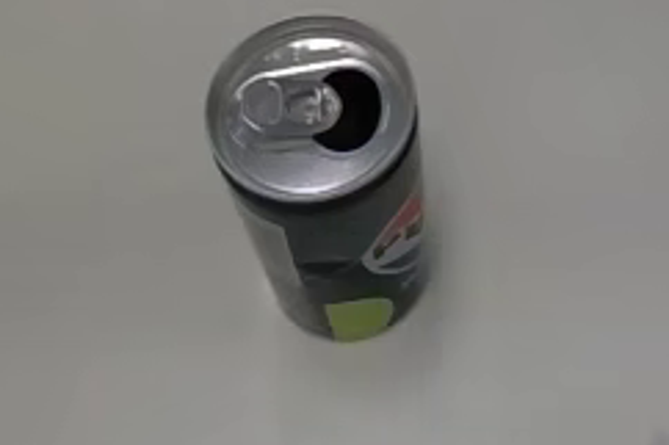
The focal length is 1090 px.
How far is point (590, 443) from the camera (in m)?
0.328
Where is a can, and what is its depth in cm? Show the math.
Pixel: (319, 145)
Edge pixels: (231, 184), (419, 172)
Span in pixels = √((419 − 231)² + (184 − 172)²) = 188 px
True span ≈ 4.8 cm
Depth = focal length × true span ÷ span in pixels = 1090 × 4.8 ÷ 188 = 27.8 cm
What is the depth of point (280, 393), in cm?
35.4
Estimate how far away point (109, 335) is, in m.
0.374
